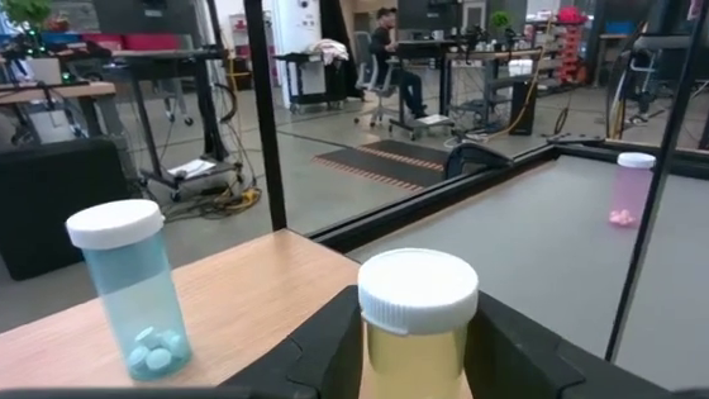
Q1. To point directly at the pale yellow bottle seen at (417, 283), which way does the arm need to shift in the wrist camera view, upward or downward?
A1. up

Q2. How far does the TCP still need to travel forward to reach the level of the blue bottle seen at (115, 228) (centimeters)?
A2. 2.2 cm

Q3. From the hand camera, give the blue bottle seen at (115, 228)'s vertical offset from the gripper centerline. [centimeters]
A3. 1.3 cm up

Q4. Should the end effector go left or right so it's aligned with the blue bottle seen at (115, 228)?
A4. left

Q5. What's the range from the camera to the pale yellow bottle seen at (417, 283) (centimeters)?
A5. 9.1 cm

